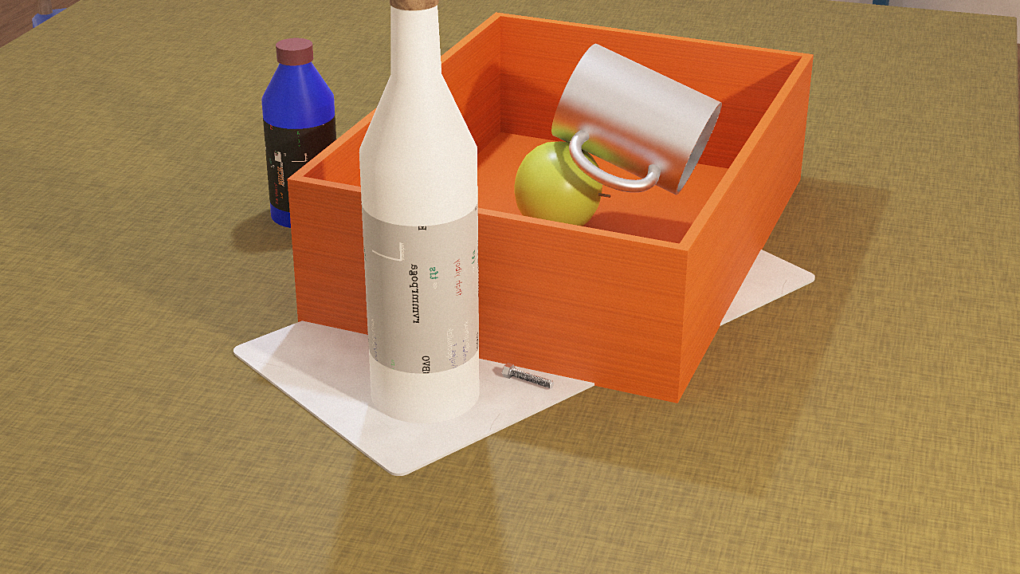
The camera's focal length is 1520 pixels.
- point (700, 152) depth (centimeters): 127.5
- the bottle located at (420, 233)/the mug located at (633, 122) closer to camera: bottle
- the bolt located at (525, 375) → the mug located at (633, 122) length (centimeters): 24.8
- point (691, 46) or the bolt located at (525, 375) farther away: point (691, 46)
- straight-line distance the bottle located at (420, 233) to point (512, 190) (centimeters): 40.0
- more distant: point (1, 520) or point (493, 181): point (493, 181)
